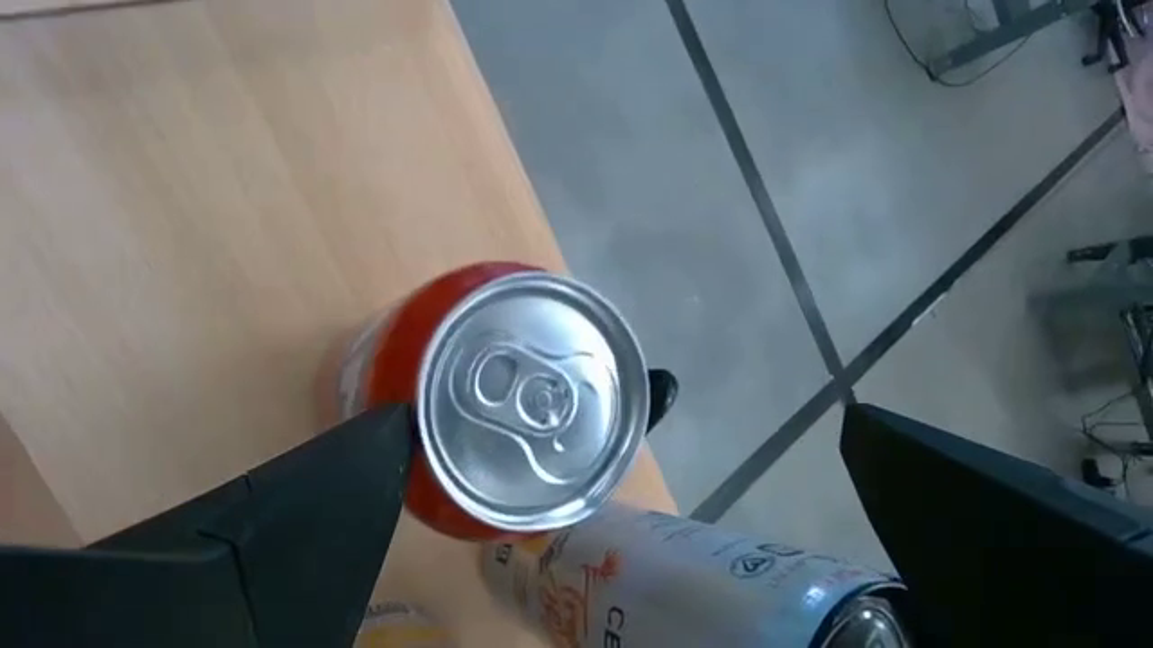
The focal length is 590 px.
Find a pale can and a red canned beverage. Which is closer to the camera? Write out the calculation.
Pale can: pixel (638, 578), depth ≈ 15.5 cm
Red canned beverage: pixel (507, 350), depth ≈ 12.0 cm
Depths: 12.0 < 15.5
Answer: red canned beverage
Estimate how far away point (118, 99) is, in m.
0.189
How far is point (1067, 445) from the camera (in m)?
2.757
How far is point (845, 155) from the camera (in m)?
2.056
